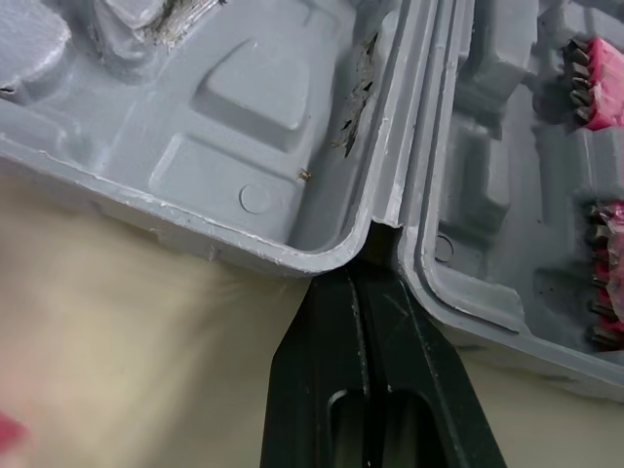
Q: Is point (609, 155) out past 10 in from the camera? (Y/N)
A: N
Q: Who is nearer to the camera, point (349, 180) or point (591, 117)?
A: Point (349, 180)
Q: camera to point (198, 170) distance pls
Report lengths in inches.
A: Approx. 3.7 in
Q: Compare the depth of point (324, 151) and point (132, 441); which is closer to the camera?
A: Point (132, 441)
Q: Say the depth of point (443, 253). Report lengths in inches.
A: Approx. 4.3 in
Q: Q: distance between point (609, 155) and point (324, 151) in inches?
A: Approx. 3.6 in
